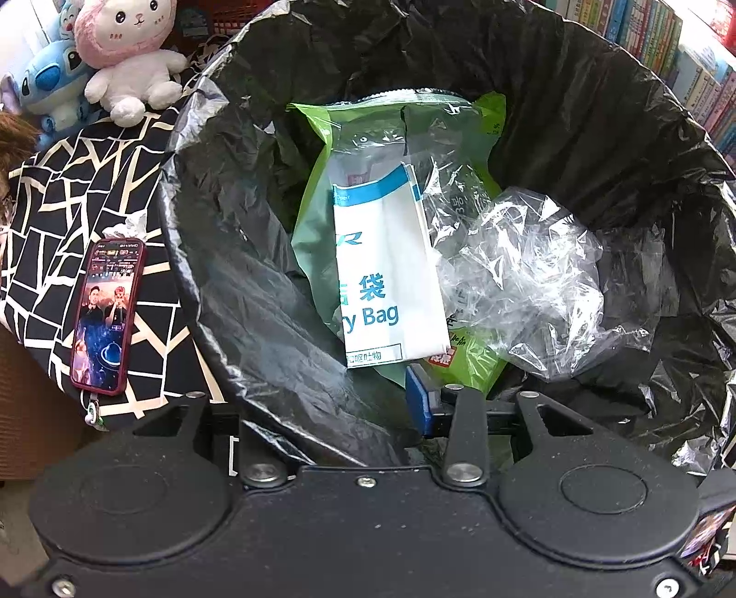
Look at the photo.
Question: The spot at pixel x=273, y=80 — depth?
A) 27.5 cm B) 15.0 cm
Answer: B) 15.0 cm

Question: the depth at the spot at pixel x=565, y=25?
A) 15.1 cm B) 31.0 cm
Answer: A) 15.1 cm

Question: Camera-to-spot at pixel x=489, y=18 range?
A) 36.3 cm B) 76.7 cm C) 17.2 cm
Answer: C) 17.2 cm

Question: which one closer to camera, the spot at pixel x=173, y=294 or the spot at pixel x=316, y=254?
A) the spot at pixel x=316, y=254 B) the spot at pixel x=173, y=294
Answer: A) the spot at pixel x=316, y=254

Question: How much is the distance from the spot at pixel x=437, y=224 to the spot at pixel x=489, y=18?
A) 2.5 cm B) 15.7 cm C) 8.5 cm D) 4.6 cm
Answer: B) 15.7 cm

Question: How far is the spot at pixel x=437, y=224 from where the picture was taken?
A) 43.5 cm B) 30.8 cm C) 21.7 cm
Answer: C) 21.7 cm

